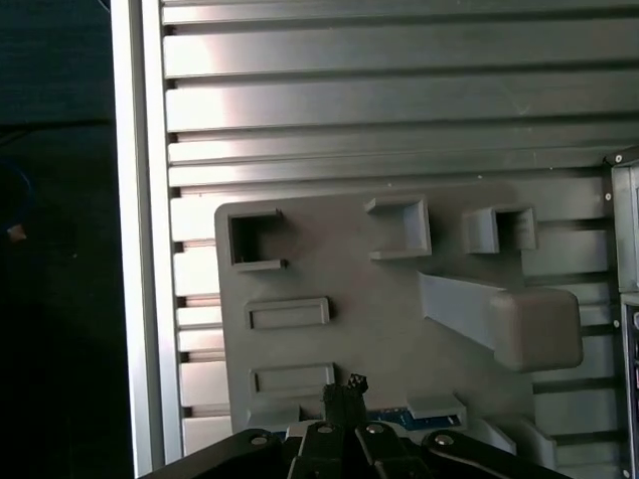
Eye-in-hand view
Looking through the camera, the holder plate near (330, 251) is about 282 millimetres away.
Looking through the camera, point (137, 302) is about 284 millimetres away.
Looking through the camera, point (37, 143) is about 1113 millimetres away.
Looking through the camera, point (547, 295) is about 147 millimetres away.
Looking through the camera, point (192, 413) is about 286 millimetres away.
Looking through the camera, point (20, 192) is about 1108 millimetres away.
